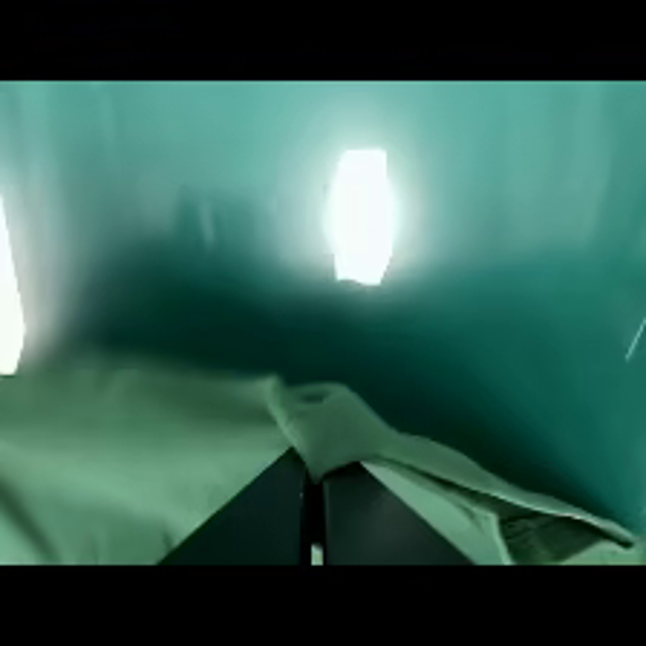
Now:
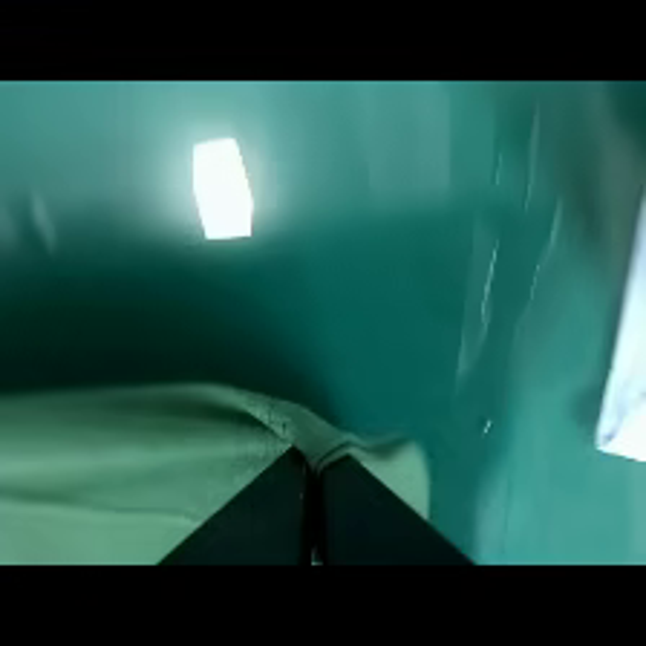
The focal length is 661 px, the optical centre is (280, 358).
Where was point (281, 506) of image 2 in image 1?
on the gripper
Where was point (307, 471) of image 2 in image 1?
on the gripper
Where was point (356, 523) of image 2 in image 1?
on the gripper
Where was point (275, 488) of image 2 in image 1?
on the gripper
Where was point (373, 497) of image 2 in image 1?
on the gripper
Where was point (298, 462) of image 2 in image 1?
on the gripper
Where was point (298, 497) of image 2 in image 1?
on the gripper
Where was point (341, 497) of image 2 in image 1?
on the gripper
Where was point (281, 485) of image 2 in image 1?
on the gripper
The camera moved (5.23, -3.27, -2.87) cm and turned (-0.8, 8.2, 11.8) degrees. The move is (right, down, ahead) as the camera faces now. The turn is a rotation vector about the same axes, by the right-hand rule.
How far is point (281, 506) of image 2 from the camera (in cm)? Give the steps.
Match in image 1: it moves with the camera, so can't triangulate
Depth ≈ 12.7 cm
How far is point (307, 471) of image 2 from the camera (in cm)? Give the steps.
Match in image 1: it moves with the camera, so can't triangulate
Depth ≈ 14.8 cm
